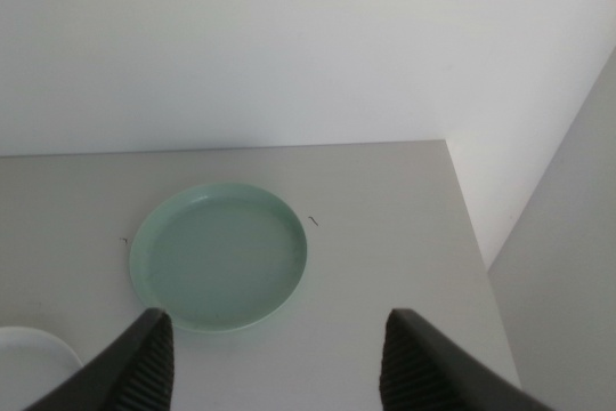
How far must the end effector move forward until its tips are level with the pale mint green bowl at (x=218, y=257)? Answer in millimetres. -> around 394 mm
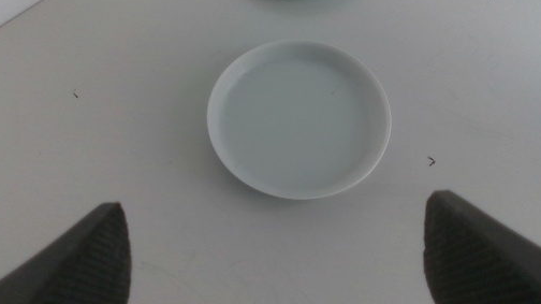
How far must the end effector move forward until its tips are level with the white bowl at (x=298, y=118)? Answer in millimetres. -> around 392 mm
